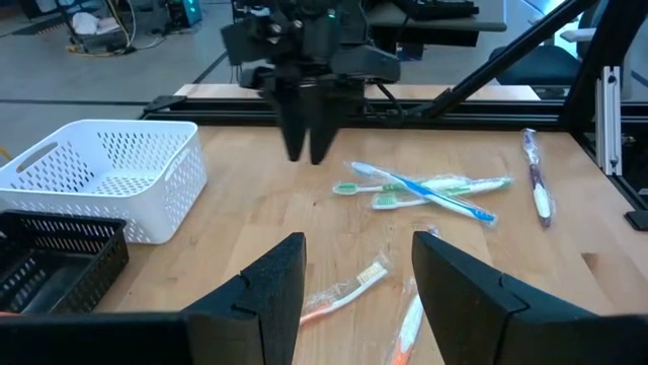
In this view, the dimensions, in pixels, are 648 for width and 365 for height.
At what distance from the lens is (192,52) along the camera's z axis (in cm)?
359.8

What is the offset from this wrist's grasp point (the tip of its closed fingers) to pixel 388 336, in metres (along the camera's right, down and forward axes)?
(0.044, 0.113, 0.178)

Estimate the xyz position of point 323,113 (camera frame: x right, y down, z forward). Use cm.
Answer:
(-0.3, -6.6, 29.9)

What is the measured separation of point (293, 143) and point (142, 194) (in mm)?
158

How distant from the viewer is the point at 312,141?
31.3 cm

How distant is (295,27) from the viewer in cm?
26.7

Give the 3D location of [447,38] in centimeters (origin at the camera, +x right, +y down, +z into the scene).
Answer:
(30.6, -37.6, 83.0)

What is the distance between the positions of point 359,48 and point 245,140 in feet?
1.108

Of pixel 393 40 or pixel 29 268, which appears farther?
pixel 393 40

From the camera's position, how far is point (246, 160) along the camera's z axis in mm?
504

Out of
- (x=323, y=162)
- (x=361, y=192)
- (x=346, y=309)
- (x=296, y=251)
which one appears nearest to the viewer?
(x=296, y=251)

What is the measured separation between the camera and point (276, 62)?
0.290 metres

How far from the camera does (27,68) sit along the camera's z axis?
341.7 cm

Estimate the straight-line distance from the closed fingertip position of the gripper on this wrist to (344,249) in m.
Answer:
0.259

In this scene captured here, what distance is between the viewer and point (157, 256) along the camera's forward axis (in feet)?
1.210

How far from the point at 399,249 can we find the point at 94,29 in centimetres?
461.8

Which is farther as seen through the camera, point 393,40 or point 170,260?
point 393,40

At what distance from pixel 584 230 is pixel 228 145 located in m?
0.499

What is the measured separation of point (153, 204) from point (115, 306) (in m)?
0.106

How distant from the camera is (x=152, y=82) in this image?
117.37 inches

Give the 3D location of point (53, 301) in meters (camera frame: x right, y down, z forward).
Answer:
(-0.281, 0.119, 0.333)

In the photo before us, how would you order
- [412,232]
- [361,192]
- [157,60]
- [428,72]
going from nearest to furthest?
[412,232] → [361,192] → [428,72] → [157,60]

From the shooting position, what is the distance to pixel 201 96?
68.0 centimetres

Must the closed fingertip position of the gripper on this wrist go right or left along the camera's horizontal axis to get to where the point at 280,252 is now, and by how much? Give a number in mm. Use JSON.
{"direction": "left", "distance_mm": 22}

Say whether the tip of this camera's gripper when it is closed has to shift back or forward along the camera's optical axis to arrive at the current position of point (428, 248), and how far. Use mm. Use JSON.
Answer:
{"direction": "back", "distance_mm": 19}

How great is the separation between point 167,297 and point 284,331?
303 mm

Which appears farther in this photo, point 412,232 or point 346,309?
point 412,232
